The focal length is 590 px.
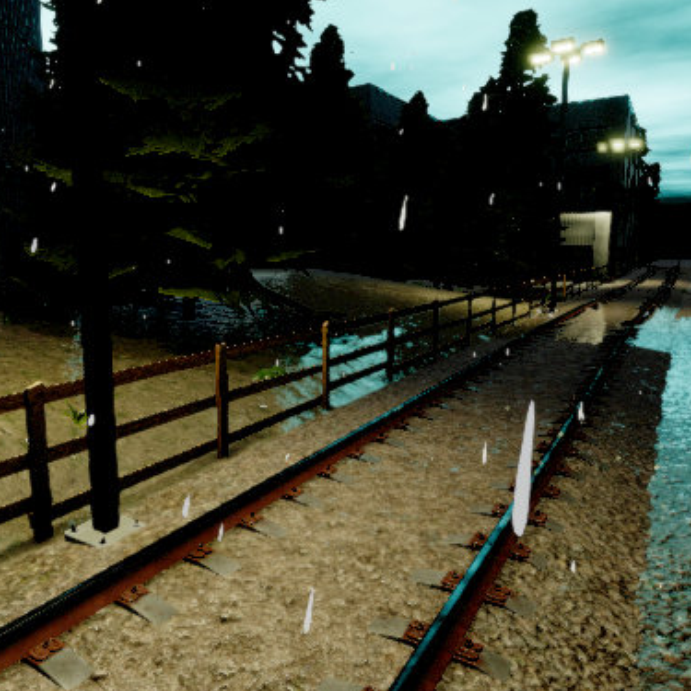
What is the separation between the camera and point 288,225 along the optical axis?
563 inches

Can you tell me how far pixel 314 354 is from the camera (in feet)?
37.9

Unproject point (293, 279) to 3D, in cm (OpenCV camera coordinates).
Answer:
(-231, -280, 2481)

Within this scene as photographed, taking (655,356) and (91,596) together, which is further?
(655,356)

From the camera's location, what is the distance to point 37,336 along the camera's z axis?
33.9 feet

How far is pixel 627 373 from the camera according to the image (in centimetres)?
1231

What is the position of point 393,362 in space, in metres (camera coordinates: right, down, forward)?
(0.86, 0.32, 11.79)

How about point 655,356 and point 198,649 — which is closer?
point 198,649

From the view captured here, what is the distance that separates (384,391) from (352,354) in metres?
0.94

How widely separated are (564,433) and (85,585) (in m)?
5.71

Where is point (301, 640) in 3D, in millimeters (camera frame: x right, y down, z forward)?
(-297, 1836, 3697)

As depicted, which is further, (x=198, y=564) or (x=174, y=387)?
(x=174, y=387)

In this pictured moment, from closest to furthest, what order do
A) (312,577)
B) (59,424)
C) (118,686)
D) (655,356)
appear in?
(118,686) < (312,577) < (59,424) < (655,356)

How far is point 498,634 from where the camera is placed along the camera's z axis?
152 inches

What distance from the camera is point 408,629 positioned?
3755 mm

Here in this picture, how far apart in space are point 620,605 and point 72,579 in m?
3.91

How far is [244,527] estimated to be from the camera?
5.09 metres

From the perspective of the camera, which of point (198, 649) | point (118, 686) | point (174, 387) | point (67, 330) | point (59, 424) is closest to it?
point (118, 686)

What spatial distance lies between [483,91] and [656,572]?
106 ft

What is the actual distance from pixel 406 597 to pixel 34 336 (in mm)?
8886

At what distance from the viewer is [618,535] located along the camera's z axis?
548 centimetres

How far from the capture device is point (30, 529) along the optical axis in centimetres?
522

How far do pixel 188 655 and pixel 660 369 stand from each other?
40.1 ft
